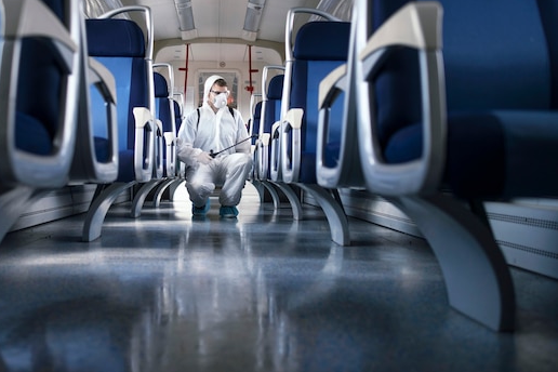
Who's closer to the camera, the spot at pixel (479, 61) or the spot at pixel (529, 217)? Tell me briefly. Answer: Pretty sure it's the spot at pixel (479, 61).
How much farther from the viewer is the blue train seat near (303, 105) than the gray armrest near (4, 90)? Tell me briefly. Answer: by 164 centimeters
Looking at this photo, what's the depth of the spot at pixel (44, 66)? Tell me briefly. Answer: Roughly 198 centimeters.
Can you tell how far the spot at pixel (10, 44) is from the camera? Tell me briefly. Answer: That's 172 centimeters.
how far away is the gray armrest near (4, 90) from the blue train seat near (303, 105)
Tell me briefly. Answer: That's roughly 189 centimeters.
